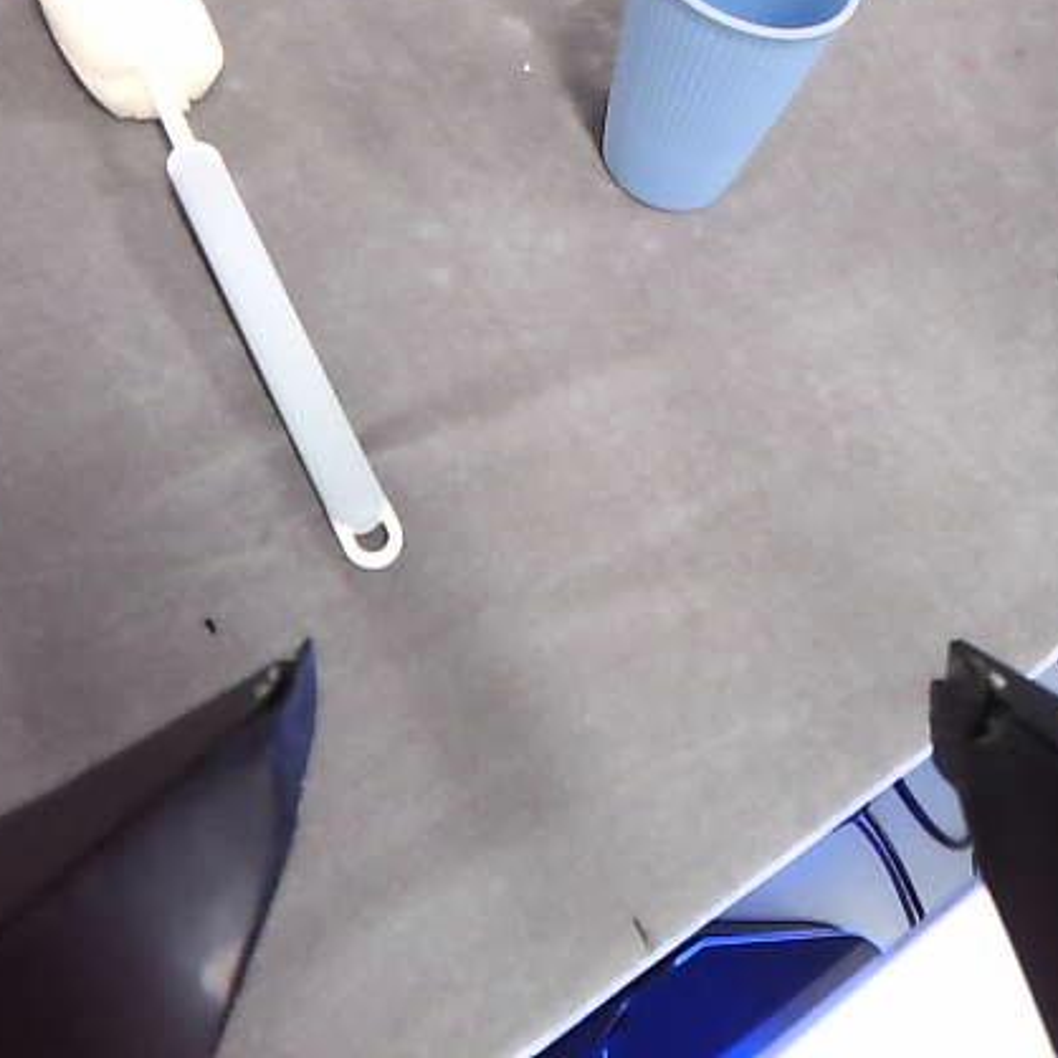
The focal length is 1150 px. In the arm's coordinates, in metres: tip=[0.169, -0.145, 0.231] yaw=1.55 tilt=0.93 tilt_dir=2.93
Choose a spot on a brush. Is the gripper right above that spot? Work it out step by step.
Brush: at (234, 224)
Going straight down, the gripper lands at: (433, 968)
Offset right in the image ≈ -0.091 m
Offset up in the image ≈ 0.226 m
Image right, in the arm's axes = (cos(yaw), sin(yaw)) = (cos(1.55), sin(1.55)) = (0.021, 1.000)
Image up, in the arm's axes = (-sin(yaw), cos(yaw)) = (-1.000, 0.021)
Move = offset right × image right + offset up × image up = -0.091 × (0.021, 1.000) + 0.226 × (-1.000, 0.021) = (-0.228, -0.086) m
New position = tip + move = (0.169, -0.145) + (-0.228, -0.086) = (-0.059, -0.231) m
Distance to move = √((-0.228)² + (-0.086)²) = 0.244 m
Lined up (within 0.02 m)? 0.244 ≥ 0.02, so no
